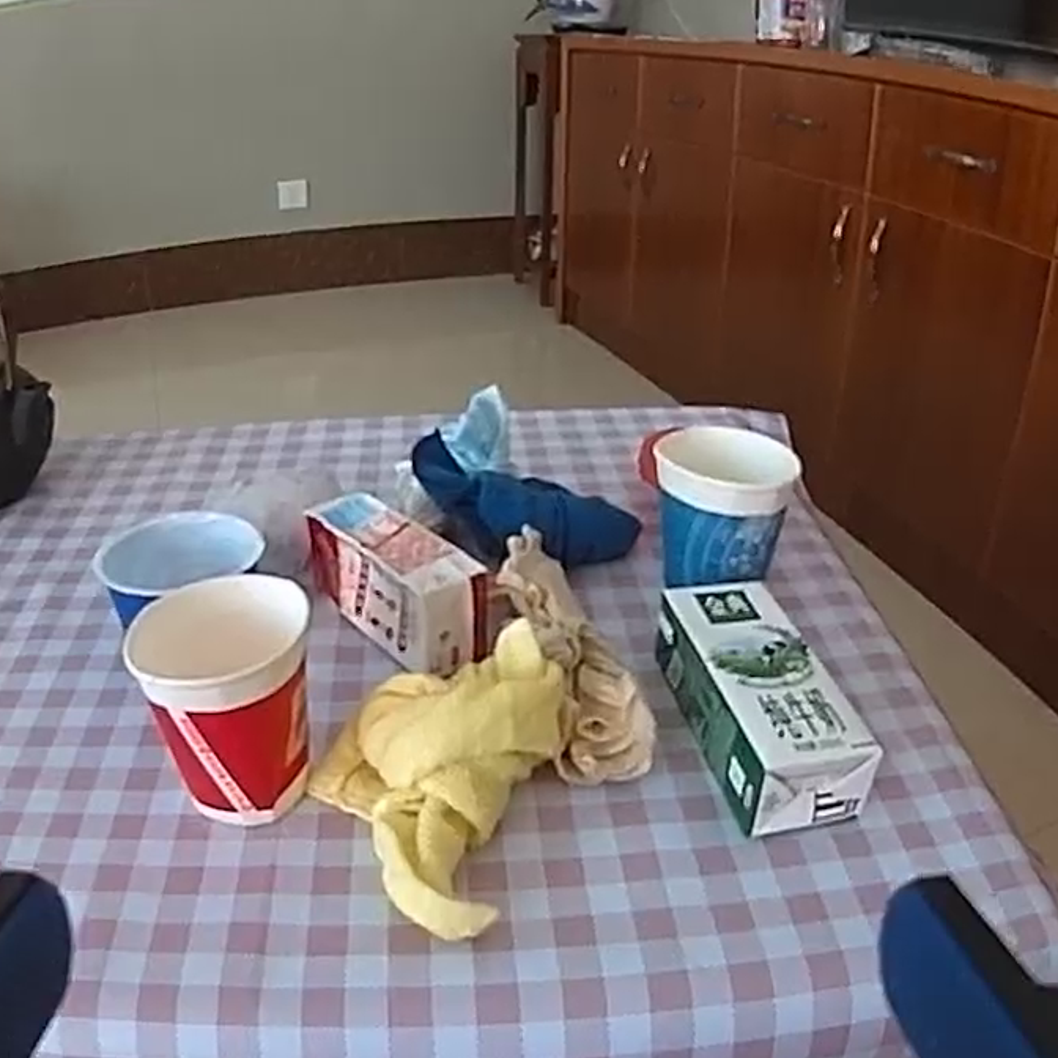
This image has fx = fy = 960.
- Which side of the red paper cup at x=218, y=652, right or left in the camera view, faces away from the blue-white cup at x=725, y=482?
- Left.
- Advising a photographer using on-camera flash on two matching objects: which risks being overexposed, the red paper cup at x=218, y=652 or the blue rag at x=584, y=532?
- The red paper cup.
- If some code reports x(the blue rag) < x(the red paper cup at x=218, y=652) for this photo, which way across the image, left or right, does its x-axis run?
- Left.
